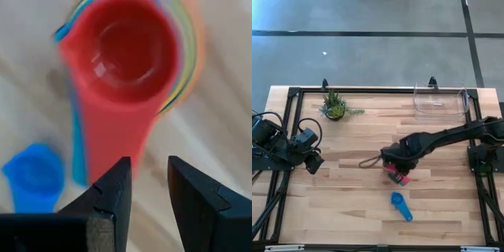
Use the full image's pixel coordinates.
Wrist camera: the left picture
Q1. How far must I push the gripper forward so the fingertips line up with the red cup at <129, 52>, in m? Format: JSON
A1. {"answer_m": 0.061}

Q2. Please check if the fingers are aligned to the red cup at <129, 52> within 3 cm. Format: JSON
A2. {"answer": false}

